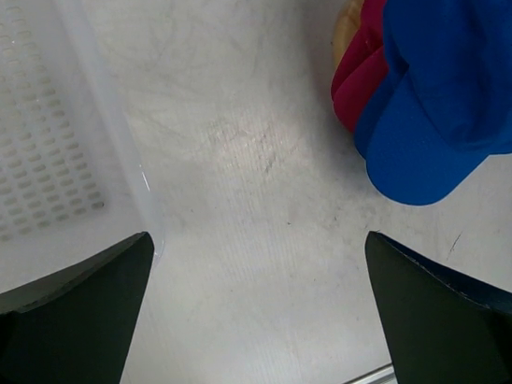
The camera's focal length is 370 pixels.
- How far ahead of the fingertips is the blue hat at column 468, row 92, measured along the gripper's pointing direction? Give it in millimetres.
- 119 millimetres from the fingertips.
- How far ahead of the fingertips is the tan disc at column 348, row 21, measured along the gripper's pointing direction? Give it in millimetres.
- 276 millimetres from the fingertips.
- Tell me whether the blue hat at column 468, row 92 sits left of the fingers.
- No
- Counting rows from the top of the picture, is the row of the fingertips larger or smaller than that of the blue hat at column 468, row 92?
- The row number is larger for the fingertips.
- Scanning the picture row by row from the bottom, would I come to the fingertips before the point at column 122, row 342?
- No.
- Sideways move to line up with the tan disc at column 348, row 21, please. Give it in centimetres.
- Estimate: 8.5 centimetres right.
